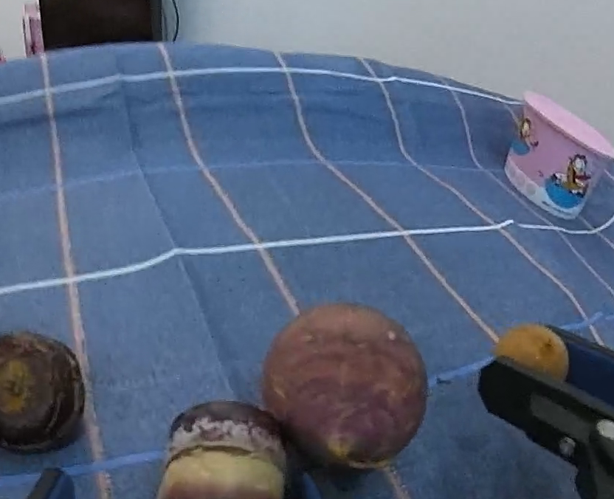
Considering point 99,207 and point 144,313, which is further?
point 99,207

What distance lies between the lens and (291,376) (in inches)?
4.55

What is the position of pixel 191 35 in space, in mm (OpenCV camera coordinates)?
(-351, -787, 1468)

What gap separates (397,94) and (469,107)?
0.300 feet

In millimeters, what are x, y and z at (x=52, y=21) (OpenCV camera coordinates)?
(-979, -1070, 1571)

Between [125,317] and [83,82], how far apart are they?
203 millimetres

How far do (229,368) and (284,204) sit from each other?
0.127 m

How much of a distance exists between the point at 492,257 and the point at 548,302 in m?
0.044

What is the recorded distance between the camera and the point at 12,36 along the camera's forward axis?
2076 millimetres

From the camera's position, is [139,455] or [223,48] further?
[223,48]

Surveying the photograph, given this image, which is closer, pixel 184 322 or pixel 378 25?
pixel 184 322

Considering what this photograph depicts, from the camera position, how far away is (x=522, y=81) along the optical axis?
970 mm

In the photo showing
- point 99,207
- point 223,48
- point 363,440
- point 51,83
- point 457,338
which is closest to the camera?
point 363,440

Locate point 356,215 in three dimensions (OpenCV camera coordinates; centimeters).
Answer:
(2.9, -2.1, 26.5)

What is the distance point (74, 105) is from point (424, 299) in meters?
0.248

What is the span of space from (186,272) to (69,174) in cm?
12.0

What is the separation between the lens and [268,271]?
20.4 cm

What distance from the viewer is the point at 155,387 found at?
139 millimetres

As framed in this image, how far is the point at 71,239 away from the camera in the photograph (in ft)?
0.646

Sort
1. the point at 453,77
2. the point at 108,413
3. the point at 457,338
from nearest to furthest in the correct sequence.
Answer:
1. the point at 108,413
2. the point at 457,338
3. the point at 453,77

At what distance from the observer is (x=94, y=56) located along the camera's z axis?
0.952 ft

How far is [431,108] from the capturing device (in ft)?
1.306

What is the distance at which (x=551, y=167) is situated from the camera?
360 mm
